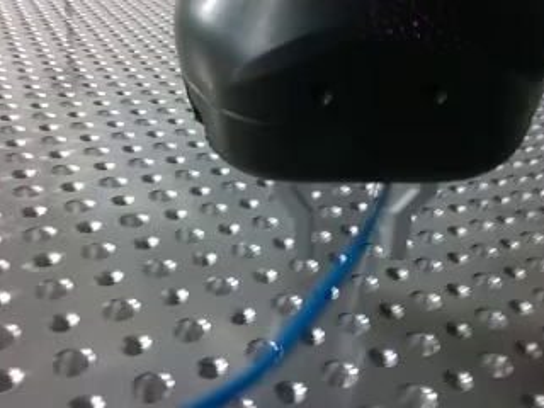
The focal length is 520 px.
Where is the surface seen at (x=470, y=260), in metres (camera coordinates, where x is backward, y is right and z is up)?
(-0.179, 0.071, -0.020)

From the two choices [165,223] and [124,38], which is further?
[124,38]

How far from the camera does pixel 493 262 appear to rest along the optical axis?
0.181 m

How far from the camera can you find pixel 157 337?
132 millimetres

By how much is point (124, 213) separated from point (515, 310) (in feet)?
0.436

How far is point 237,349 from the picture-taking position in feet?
0.429

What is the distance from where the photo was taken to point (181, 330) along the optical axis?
135 millimetres

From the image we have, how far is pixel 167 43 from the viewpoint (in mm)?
397

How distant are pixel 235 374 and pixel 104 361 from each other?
31 millimetres

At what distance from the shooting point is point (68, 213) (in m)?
0.178

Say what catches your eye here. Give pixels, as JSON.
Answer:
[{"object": "blue cable", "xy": [305, 310]}]

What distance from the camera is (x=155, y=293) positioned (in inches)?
5.76

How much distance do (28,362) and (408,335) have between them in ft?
0.315

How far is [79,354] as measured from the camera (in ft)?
0.409

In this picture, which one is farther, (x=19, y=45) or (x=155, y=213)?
(x=19, y=45)

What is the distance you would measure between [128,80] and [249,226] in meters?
0.164

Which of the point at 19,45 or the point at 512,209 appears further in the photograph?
the point at 19,45

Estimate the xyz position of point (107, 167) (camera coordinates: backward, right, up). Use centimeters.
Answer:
(-21.3, -6.5, 1.4)
